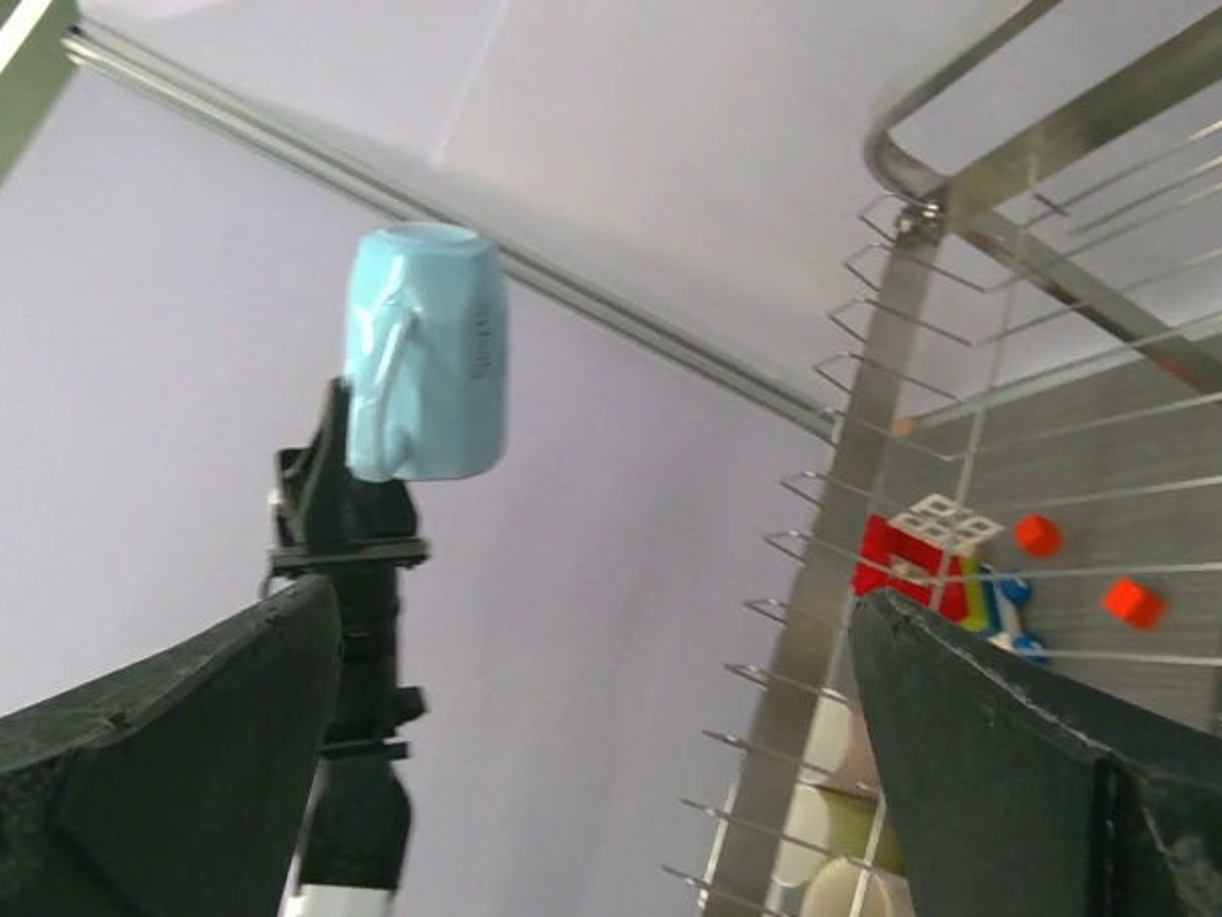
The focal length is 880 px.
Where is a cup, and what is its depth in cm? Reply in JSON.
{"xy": [820, 905], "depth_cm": 64.3}
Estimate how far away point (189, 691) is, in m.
0.096
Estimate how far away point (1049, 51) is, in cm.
48.8
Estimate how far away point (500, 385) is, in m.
0.428
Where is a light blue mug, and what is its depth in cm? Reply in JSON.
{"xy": [427, 292], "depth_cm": 39.0}
